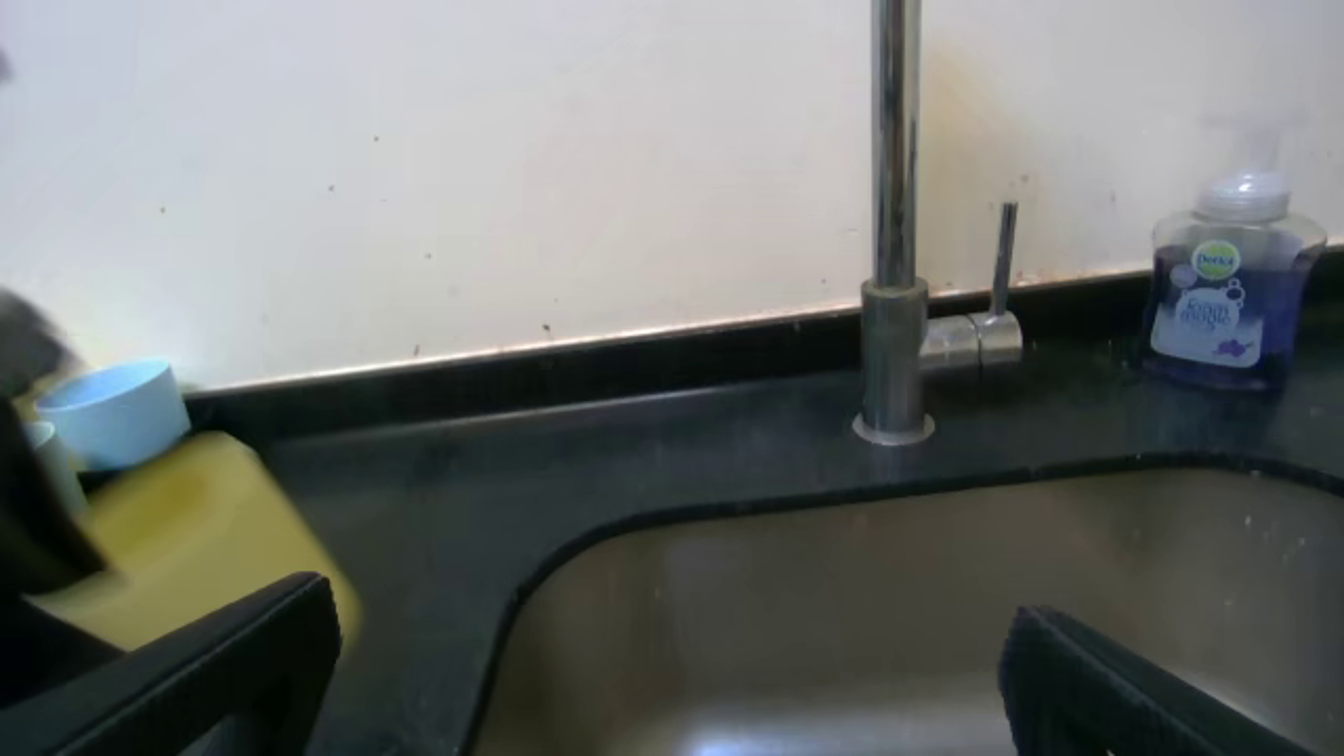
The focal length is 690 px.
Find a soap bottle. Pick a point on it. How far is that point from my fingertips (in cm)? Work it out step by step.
Where the fingertips would meet: at (671, 628), depth: about 9.7 cm
Soap bottle: at (1240, 248), depth: about 39.6 cm
Forward = object depth - fingertip depth = 39.6 - 9.7 = 29.9 cm
Right of the fingertips: about 33.2 cm
Down from the fingertips: about -11.4 cm
Straight-line distance = sqrt(forward^2 + right^2 + down^2) = sqrt(29.9^2 + 33.2^2 + (-11.4)^2) = 46.1 cm
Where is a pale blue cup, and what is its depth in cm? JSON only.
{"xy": [114, 410], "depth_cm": 45.1}
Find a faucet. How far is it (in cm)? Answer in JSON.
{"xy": [916, 345], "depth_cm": 39.4}
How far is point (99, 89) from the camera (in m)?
0.45
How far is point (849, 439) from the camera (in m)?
0.43
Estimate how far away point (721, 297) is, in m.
0.51
